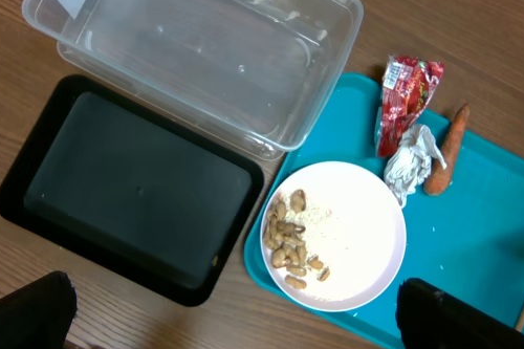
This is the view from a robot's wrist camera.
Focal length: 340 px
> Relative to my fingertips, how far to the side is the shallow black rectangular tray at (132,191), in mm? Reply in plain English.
Compared with the fingertips, the shallow black rectangular tray at (132,191) sits off to the side by 131 millimetres left.
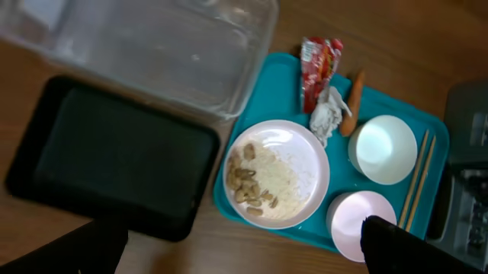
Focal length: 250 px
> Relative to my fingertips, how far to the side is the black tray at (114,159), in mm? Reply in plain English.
Compared with the fingertips, the black tray at (114,159) sits off to the side by 211 millimetres left.
